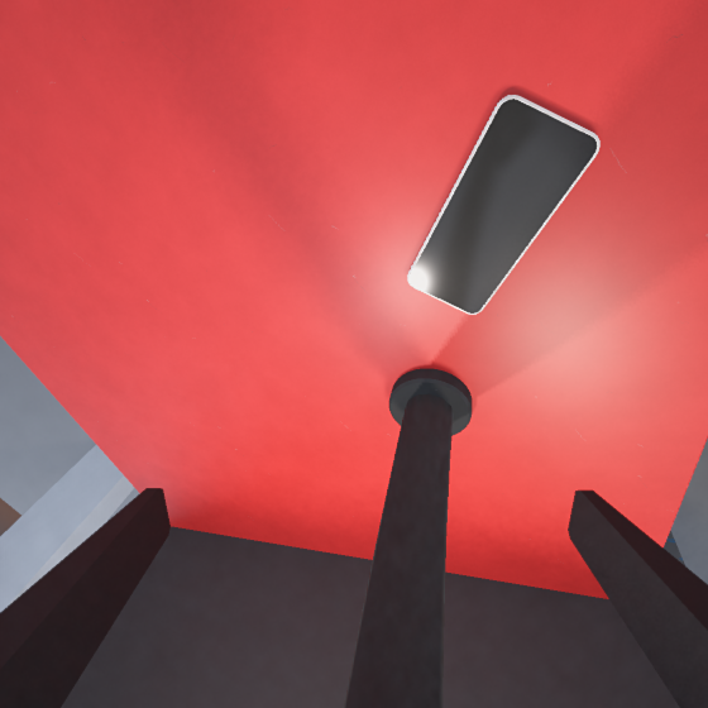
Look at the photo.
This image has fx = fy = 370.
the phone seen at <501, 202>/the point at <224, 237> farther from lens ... the point at <224, 237>
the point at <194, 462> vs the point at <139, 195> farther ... the point at <194, 462>
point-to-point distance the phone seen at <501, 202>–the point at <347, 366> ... 8.9 inches
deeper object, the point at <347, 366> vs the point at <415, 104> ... the point at <347, 366>
